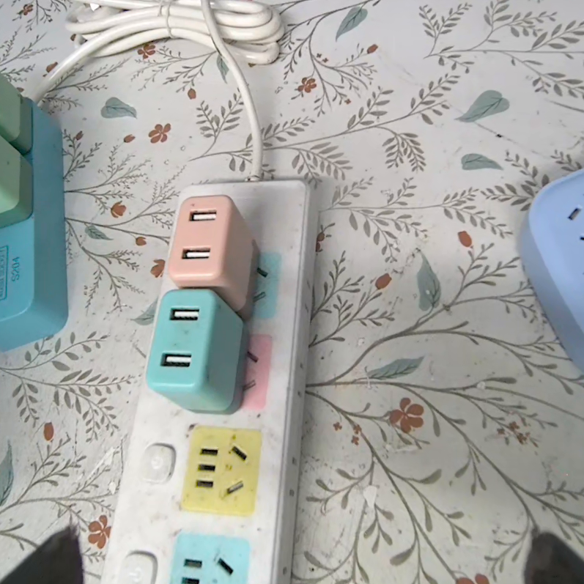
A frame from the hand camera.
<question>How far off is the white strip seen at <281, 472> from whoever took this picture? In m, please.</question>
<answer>I'd estimate 0.215 metres.</answer>
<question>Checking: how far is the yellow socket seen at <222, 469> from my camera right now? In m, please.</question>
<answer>Roughly 0.220 metres.</answer>
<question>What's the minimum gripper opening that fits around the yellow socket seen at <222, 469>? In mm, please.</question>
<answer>I'd estimate 33 millimetres.</answer>
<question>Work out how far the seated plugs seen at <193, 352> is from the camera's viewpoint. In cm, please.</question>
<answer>Around 19.4 centimetres.</answer>
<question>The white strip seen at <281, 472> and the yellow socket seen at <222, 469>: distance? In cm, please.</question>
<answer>Roughly 2.7 centimetres.</answer>
